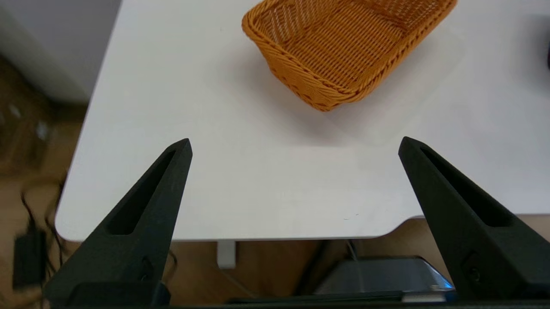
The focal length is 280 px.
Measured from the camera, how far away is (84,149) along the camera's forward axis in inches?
14.20

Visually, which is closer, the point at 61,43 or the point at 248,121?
the point at 248,121

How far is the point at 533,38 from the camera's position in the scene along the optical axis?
51.5 centimetres

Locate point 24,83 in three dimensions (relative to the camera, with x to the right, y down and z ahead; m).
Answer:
(-0.828, -0.245, 0.892)

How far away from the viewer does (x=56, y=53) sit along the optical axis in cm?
78.8

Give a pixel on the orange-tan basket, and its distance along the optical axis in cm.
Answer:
[344,47], 45.3 cm

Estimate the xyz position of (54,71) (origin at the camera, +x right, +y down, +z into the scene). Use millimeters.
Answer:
(-705, -271, 860)

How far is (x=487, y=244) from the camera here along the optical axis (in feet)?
0.237

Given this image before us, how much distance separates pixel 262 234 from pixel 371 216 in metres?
0.142

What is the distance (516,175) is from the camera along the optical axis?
0.398m

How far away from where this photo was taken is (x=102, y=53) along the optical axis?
788 mm

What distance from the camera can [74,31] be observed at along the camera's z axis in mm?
717

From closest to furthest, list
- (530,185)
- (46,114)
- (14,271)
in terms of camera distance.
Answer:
(530,185), (14,271), (46,114)

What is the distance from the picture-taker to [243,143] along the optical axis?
0.386 meters

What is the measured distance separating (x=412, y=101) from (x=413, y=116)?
28mm

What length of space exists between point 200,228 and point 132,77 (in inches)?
9.89

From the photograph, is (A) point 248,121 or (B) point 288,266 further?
(B) point 288,266

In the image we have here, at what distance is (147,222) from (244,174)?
291 millimetres
